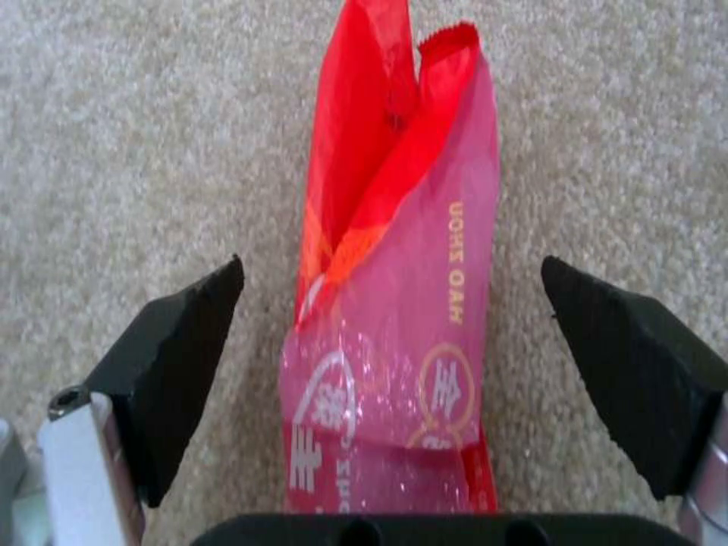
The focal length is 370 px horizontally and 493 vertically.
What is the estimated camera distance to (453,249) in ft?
0.34

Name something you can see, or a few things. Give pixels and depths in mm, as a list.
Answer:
- wrapper (394, 304): 98 mm

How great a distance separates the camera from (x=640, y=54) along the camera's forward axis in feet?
0.56

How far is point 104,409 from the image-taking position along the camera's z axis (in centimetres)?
6.6

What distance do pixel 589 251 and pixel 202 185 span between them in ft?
0.52

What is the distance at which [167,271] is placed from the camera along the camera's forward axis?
14.6 centimetres

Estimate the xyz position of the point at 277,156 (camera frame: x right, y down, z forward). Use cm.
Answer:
(-4.0, -3.9, 16.3)

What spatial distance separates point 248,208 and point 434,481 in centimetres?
10.8

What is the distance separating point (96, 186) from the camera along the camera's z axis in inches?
6.46

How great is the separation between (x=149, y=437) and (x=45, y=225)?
0.13 metres

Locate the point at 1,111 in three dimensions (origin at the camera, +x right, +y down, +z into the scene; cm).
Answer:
(-18.4, -6.1, 18.4)

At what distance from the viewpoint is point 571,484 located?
109 millimetres

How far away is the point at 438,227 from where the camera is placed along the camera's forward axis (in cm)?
10.6

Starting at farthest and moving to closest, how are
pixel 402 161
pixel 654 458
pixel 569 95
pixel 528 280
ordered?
1. pixel 569 95
2. pixel 528 280
3. pixel 402 161
4. pixel 654 458

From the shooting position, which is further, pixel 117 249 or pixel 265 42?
pixel 265 42

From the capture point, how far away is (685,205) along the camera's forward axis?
0.14 meters

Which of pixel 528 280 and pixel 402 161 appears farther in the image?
pixel 528 280

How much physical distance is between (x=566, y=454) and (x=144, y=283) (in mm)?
158
